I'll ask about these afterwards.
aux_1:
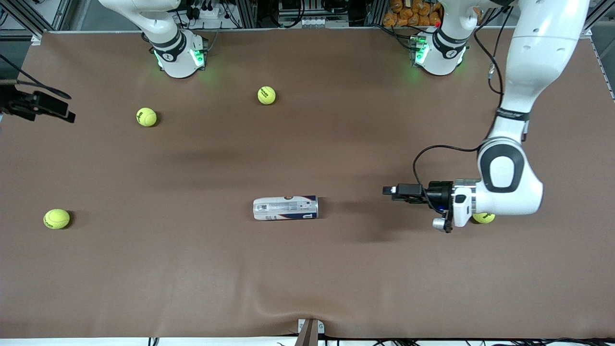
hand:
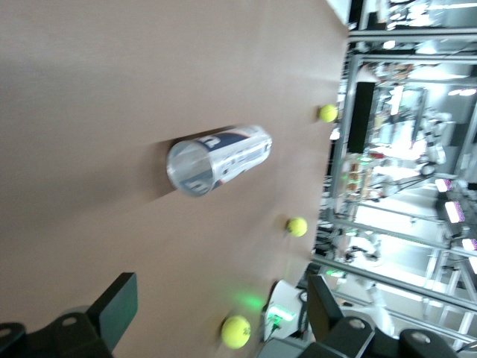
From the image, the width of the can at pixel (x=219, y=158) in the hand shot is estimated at 70 millimeters.
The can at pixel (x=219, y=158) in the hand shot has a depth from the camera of 381 millimeters.
